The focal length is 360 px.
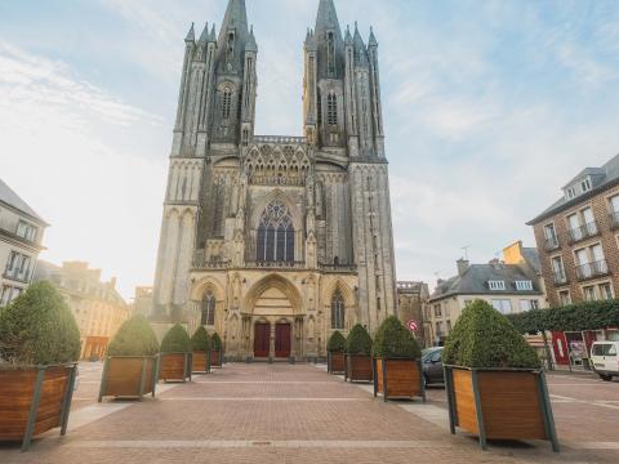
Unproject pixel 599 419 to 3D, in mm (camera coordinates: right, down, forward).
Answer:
(5753, 3753, 7549)

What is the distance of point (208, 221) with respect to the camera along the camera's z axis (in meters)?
29.9

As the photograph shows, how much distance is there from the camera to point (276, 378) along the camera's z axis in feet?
48.9

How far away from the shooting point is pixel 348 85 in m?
35.9

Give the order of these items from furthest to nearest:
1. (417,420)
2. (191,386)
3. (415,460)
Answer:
(191,386) → (417,420) → (415,460)

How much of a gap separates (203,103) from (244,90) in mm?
4611

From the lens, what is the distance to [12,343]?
4.91 m

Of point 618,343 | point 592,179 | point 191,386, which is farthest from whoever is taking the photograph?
point 592,179

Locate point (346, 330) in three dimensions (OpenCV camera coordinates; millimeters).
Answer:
(2638, 7350, 26839)

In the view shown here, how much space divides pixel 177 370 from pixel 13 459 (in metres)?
8.83

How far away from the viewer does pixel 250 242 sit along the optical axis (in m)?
28.6

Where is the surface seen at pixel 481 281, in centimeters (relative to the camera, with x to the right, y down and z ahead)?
(1683, 490, 3646)

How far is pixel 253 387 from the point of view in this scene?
11796 mm

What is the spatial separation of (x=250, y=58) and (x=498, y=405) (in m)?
37.6

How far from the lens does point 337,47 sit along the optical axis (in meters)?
40.7

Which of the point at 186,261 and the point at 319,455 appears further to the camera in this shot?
the point at 186,261

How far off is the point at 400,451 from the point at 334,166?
29.7m

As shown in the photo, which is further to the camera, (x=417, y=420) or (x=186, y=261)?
(x=186, y=261)

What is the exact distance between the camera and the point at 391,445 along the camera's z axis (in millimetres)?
5265

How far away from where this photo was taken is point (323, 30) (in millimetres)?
41534

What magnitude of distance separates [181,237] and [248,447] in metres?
24.5

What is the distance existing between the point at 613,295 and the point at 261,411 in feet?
75.8

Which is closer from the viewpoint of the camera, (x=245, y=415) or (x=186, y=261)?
(x=245, y=415)
